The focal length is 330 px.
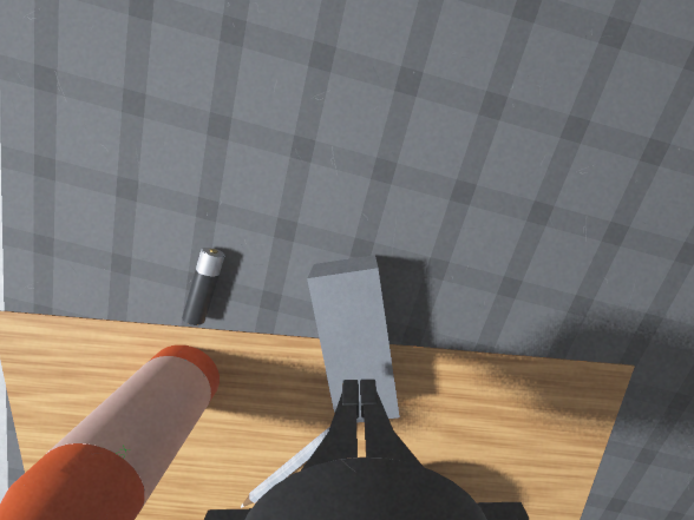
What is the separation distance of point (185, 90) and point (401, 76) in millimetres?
124

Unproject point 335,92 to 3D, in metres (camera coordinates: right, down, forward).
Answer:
(-0.006, -0.096, 0.189)

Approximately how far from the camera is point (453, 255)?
0.695 ft

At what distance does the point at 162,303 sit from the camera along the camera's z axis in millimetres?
226

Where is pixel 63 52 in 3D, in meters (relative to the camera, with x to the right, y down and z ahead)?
(-0.159, -0.117, 0.188)

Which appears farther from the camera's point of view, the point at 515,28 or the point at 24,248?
the point at 24,248

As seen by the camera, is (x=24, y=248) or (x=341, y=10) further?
(x=24, y=248)

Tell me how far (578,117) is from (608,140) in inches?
0.92

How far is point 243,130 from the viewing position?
0.196 m

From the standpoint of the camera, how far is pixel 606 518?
0.264 metres

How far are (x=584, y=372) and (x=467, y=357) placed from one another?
8.3 cm

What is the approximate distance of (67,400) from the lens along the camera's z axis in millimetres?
247

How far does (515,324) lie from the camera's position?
223mm

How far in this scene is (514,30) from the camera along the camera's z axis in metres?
0.179

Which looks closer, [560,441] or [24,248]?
[24,248]

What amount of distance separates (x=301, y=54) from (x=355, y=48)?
30 mm

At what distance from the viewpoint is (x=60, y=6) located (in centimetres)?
18.3
